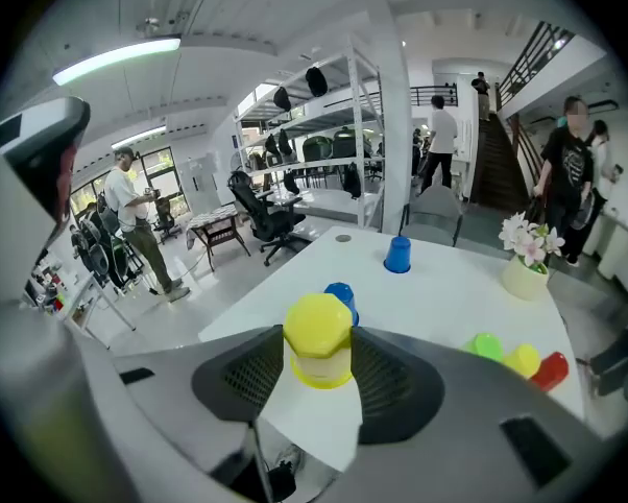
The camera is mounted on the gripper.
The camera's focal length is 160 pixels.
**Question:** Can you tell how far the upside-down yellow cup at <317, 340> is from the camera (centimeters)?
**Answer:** 9.6

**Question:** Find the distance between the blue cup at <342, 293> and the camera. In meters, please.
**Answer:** 0.253

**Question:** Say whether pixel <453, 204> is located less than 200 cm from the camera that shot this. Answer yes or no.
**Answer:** yes

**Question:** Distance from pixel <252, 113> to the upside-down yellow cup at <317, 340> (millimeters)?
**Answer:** 2607

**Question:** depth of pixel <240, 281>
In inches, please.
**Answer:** 67.6

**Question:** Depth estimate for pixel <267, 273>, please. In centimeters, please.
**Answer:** 176.3

